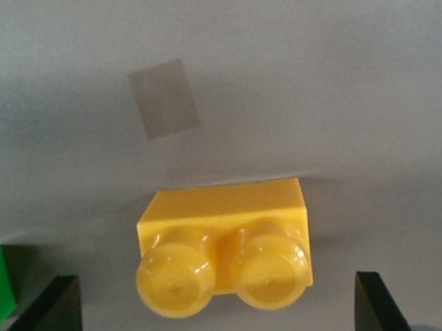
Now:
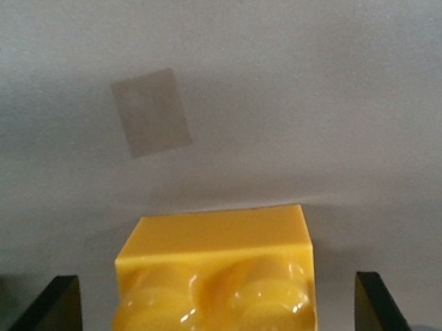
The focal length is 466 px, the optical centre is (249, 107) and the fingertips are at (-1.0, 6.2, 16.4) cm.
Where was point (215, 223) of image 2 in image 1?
[222, 194]
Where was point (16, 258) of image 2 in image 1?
[48, 229]
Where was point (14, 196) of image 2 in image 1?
[46, 174]
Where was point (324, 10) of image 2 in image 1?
[314, 4]
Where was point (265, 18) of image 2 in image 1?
[262, 13]
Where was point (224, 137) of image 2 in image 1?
[229, 119]
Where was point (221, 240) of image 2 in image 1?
[227, 207]
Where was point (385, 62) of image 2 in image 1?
[370, 50]
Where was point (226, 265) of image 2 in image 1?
[232, 227]
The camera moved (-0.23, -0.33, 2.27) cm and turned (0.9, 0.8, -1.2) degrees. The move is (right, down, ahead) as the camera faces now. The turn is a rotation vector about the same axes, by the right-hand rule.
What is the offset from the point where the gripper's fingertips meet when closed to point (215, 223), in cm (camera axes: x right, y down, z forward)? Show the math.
Same point in image 1: (222, 194)
Lens distortion: small
With the camera's turn undone = (222, 194) rotated by (-0.9, -0.8, 1.2) degrees = (213, 201)
Parallax in y = 201 − 223 = -22 px
Pixels from centre = 201 − 107 = 94 px
Depth = (focal length × move down − pixels from centre × move ahead) / parallax = (466 × (-0.33) − 94 × 2.27) / (-22) = (-153.78 − 213.38) / (-22) = -367.16 / (-22) = 16.7 cm
Right of the camera = (x − centre x) × depth / focal length = (215 − 249) × 16.7 / 466 = -1.2 cm
Down from the camera = (y − centre y) × depth / focal length = (223 − 107) × 16.7 / 466 = 4.2 cm
Offset = (right, down, depth) − fingertips = (-1.2, 4.2, 16.7) − (-1.0, 6.2, 16.4) = (-0.2, -2.0, 0.3) cm
Is that point where the fingertips would close? no
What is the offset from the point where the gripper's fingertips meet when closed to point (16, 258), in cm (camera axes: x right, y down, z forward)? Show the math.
Same point in image 1: (48, 229)
Lens distortion: small
With the camera's turn undone = (48, 229) rotated by (-0.9, -0.8, 1.2) degrees = (37, 233)
Parallax in y = 233 − 258 = -25 px
Pixels from centre = 233 − 107 = 126 px
Depth = (focal length × move down − pixels from centre × move ahead) / parallax = (466 × (-0.33) − 126 × 2.27) / (-25) = (-153.78 − 286.02) / (-25) = -439.8 / (-25) = 17.6 cm
Right of the camera = (x − centre x) × depth / focal length = (16 − 249) × 17.6 / 466 = -8.8 cm
Down from the camera = (y − centre y) × depth / focal length = (258 − 107) × 17.6 / 466 = 5.7 cm
Offset = (right, down, depth) − fingertips = (-8.8, 5.7, 17.6) − (-1.0, 6.2, 16.4) = (-7.8, -0.5, 1.2) cm
Is that point where the fingertips would close? no
